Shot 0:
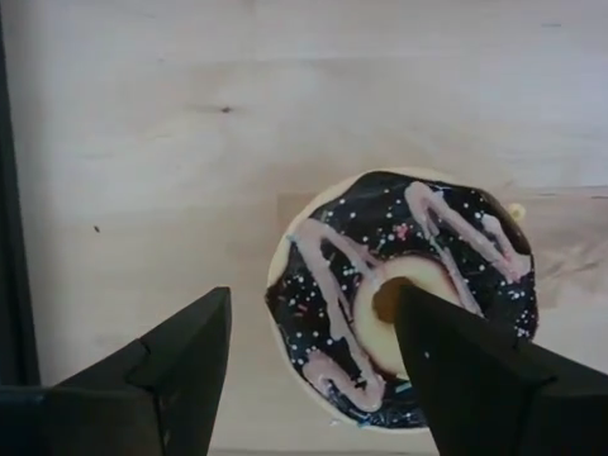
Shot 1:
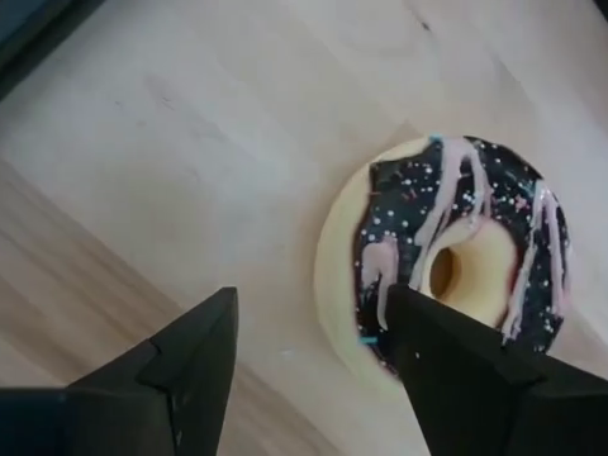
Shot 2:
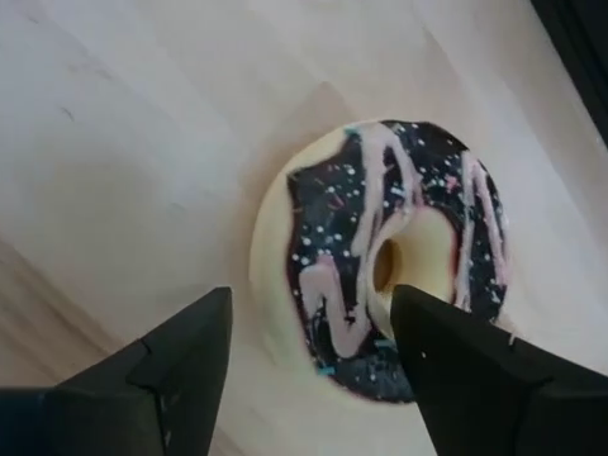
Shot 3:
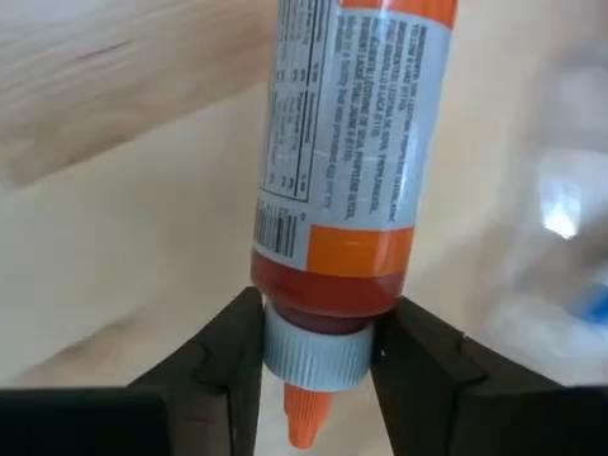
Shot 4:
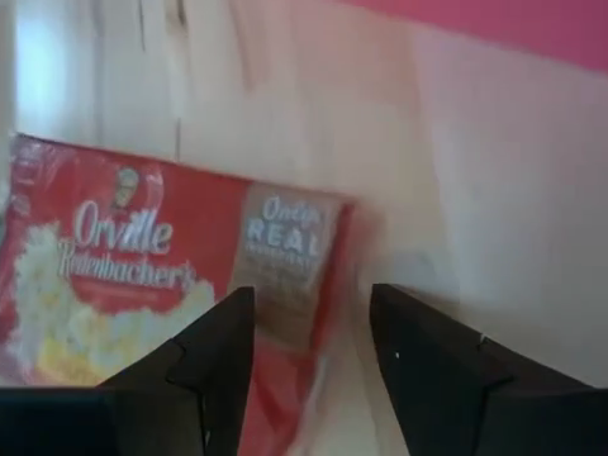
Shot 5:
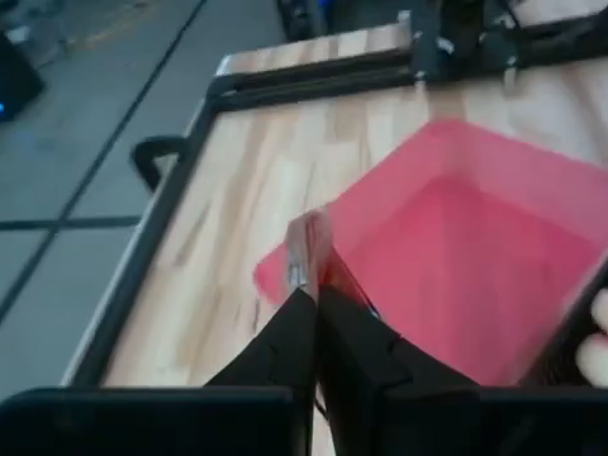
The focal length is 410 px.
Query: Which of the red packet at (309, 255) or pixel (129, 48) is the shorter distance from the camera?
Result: red packet at (309, 255)
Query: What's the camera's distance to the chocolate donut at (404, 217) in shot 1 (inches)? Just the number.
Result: 4.5
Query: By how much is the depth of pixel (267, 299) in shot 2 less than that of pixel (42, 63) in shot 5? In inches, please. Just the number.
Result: 148.6
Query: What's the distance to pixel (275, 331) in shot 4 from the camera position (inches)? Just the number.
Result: 4.7
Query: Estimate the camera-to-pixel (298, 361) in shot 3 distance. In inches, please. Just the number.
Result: 3.5
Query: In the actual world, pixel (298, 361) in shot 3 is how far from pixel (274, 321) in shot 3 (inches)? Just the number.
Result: 0.4
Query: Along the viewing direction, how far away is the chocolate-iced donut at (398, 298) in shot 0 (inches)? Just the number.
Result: 4.1
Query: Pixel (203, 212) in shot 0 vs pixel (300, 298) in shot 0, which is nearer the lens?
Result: pixel (300, 298) in shot 0
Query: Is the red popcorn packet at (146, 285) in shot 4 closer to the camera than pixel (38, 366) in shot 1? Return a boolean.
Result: False
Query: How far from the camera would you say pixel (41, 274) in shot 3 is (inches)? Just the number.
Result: 4.3
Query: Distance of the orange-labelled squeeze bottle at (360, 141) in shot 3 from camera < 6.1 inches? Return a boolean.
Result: True
